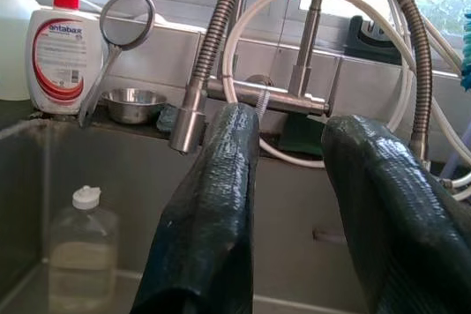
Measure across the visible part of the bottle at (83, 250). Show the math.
True span ≈ 7.5 cm
Endpoints: (51, 249), (117, 252)
Apparent span = √((117 − 51)² + (252 − 249)²) = 66 px
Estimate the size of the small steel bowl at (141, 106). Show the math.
True span ≈ 7.1 cm
Endpoints: (107, 106), (163, 106)
Apparent span = 163 − 107 = 56 px
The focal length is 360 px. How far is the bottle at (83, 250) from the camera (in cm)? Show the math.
Distance from the camera = focal length × true span / apparent span = 360 × 7.5 / 66 = 40.9 cm
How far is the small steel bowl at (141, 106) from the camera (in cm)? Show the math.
Distance from the camera = focal length × true span / apparent span = 360 × 7.1 / 56 = 45.6 cm
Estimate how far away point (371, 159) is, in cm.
7.1
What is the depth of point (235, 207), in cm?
6.0
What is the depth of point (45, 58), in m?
0.44
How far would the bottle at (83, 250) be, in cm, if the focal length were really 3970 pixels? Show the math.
Distance from the camera = focal length × true span / apparent span = 3970 × 7.5 / 66 = 451.1 cm
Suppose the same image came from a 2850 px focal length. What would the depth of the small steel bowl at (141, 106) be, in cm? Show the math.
Distance from the camera = focal length × true span / apparent span = 2850 × 7.1 / 56 = 361.3 cm
